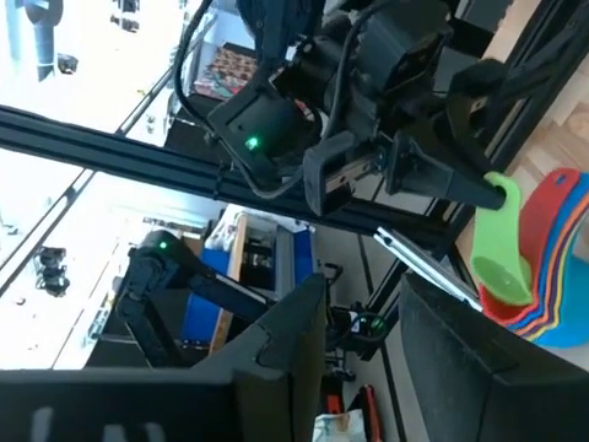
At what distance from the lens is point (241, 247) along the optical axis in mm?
2473

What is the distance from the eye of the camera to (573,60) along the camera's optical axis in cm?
36.4

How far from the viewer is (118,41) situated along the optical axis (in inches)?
166.80

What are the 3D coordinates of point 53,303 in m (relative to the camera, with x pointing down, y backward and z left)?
(0.727, -3.622, 2.101)

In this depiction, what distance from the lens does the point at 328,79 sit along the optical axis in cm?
31.7

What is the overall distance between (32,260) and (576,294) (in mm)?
3505

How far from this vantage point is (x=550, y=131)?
38.6 centimetres

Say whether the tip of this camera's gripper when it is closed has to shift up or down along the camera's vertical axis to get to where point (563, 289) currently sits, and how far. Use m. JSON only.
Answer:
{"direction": "down", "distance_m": 0.031}

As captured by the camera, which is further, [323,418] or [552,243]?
[323,418]

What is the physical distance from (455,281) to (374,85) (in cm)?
27.7

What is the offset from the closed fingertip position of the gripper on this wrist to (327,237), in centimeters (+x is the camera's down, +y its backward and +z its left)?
(12.8, -340.3, -27.5)

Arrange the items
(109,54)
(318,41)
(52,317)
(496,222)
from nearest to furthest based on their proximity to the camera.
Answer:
(496,222) → (318,41) → (52,317) → (109,54)

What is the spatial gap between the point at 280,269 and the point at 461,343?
2.432 m

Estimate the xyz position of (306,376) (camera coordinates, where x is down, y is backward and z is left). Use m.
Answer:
(0.026, -0.066, -0.002)

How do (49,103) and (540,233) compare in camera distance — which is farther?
(49,103)

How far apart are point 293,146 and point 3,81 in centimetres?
399.1

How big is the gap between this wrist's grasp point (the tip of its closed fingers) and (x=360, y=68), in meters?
0.200

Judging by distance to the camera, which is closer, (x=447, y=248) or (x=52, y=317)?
(x=447, y=248)

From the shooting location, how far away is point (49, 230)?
322.6cm

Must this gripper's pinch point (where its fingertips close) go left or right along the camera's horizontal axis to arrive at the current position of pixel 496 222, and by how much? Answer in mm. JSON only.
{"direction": "right", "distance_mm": 119}

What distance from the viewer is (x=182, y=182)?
45.7 centimetres

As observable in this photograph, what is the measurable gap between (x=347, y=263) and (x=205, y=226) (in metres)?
1.492

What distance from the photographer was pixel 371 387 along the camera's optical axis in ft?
7.510

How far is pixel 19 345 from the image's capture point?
343.9cm

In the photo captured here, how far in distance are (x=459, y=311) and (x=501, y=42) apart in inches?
21.54

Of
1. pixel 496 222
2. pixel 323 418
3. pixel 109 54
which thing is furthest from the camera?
pixel 109 54

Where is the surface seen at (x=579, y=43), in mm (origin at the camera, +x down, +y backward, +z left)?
(-171, -357, -274)
